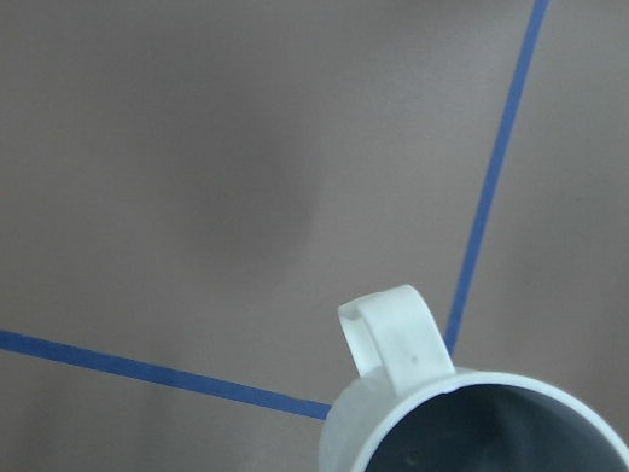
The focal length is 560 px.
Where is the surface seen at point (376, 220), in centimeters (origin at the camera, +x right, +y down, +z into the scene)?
(3.9, -1.0, 36.0)

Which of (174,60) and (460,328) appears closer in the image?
(174,60)

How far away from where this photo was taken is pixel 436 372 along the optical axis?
0.594 feet

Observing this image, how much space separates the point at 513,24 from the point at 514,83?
4.0 centimetres

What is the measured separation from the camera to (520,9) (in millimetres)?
382

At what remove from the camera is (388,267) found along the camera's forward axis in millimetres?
364

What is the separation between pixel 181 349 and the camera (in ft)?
1.075

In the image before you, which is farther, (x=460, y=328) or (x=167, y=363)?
(x=460, y=328)

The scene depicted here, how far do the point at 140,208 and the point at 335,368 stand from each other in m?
0.155

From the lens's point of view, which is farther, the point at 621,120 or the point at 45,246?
the point at 621,120

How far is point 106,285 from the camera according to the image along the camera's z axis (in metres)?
0.313

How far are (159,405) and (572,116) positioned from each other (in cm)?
33.7

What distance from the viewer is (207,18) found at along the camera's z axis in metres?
0.320

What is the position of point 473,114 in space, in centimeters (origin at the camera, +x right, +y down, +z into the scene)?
(10.7, -8.2, 37.6)

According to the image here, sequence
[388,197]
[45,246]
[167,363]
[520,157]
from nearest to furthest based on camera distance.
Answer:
[45,246] < [167,363] < [388,197] < [520,157]

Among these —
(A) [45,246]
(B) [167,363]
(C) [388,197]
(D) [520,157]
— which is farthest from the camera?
(D) [520,157]

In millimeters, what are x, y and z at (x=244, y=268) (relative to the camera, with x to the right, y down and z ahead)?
(-42, 19, 336)

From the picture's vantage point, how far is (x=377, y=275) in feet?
1.189

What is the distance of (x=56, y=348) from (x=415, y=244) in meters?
0.224

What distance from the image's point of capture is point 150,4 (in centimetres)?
31.0

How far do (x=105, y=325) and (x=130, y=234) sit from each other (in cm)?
5.3

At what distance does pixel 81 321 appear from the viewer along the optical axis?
310 mm

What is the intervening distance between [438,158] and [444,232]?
49 millimetres
